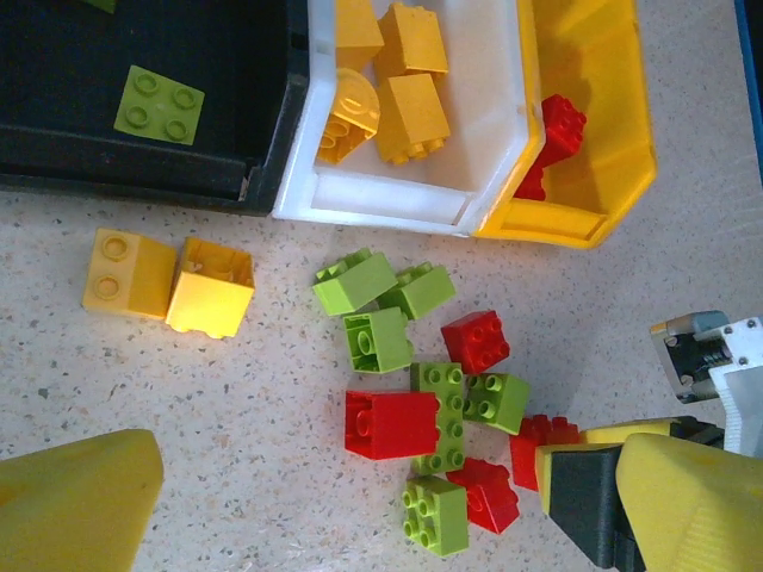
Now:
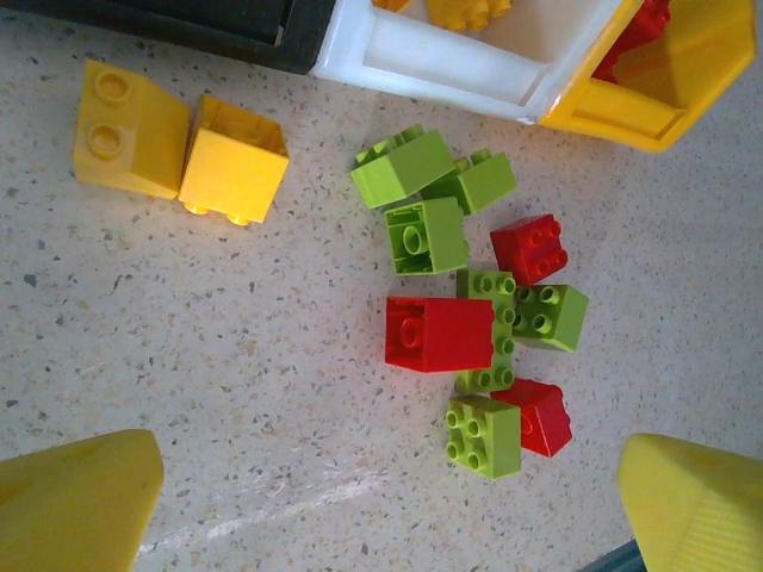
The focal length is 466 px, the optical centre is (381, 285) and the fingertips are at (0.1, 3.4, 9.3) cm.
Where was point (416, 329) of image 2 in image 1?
[368, 420]
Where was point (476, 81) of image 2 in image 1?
[412, 211]
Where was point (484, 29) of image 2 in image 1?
[425, 160]
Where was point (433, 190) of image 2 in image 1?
[382, 299]
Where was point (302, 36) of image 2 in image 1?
[259, 193]
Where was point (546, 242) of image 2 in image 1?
[488, 337]
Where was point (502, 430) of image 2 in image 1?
[448, 510]
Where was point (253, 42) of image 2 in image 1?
[221, 200]
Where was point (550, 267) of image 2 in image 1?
[492, 358]
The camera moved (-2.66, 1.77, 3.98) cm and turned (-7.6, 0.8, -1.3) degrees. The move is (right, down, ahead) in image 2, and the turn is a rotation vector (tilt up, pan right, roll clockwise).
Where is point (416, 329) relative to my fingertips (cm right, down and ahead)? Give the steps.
In image 1: (368, 420)
Lens distortion: small
With the camera's turn undone = (368, 420) rotated by (7.6, -0.8, 1.3) degrees = (360, 355)
Disparity in x = 360 − 416 = -56 px
Pixels from centre = 360 − 381 = -21 px
Depth = (focal length × move right − pixels from centre × move ahead) / disparity = (466 × (-2.66) − (-21) × 3.98) / (-56) = (-1239.56 − (-83.58)) / (-56) = -1155.98 / (-56) = 20.6 cm
Right of the camera = (x − centre x) × depth / focal length = (416 − 381) × 20.6 / 466 = 1.5 cm
Down from the camera = (y − centre y) × depth / focal length = (329 − 285) × 20.6 / 466 = 1.9 cm
Offset = (right, down, depth) − fingertips = (1.5, 1.9, 20.6) − (0.1, 3.4, 9.3) = (1.4, -1.5, 11.3) cm
Would the fingertips close on that exact spot? no
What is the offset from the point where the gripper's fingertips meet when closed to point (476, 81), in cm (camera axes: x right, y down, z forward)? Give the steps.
In image 1: (412, 211)
Lens distortion: small
With the camera's turn undone = (412, 211) rotated by (7.6, -0.8, 1.3) degrees = (409, 147)
Disparity in x = 409 − 476 = -67 px
Pixels from centre = 409 − 381 = 28 px
Depth = (focal length × move right − pixels from centre × move ahead) / disparity = (466 × (-2.66) − 28 × 3.98) / (-67) = (-1239.56 − 111.44) / (-67) = -1351 / (-67) = 20.2 cm
Right of the camera = (x − centre x) × depth / focal length = (476 − 381) × 20.2 / 466 = 4.1 cm
Down from the camera = (y − centre y) × depth / focal length = (81 − 285) × 20.2 / 466 = -8.8 cm
Offset = (right, down, depth) − fingertips = (4.1, -8.8, 20.2) − (0.1, 3.4, 9.3) = (4.0, -12.2, 10.9) cm
Would the fingertips close on that exact spot? no
